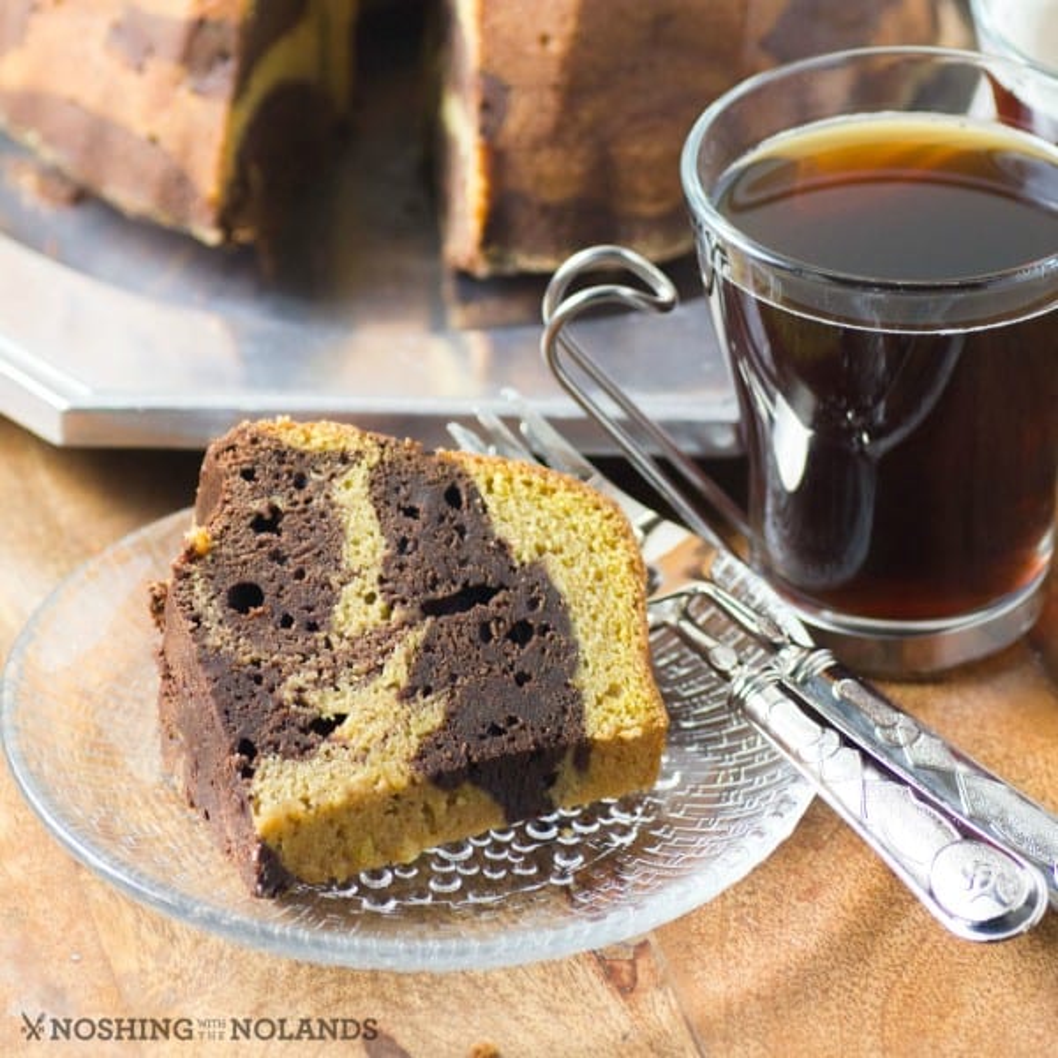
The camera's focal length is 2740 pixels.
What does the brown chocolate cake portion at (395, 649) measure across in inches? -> approximately 3.4 inches
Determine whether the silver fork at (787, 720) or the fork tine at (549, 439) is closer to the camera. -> the silver fork
